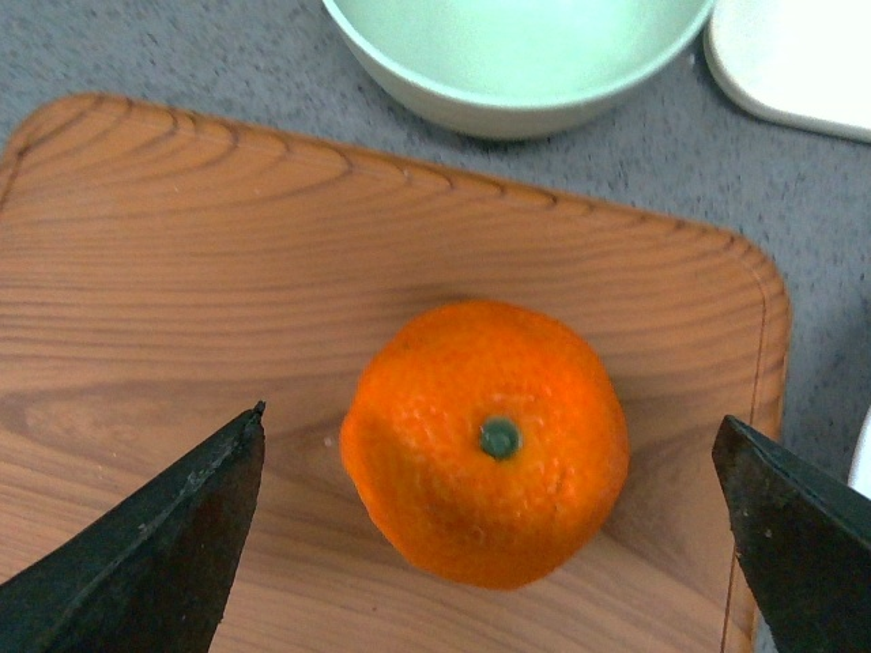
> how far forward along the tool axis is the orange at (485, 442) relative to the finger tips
0.3 inches
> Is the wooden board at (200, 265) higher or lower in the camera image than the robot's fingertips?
higher
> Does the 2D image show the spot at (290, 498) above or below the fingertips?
below
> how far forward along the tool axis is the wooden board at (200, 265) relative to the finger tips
4.0 inches
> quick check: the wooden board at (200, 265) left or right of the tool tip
left
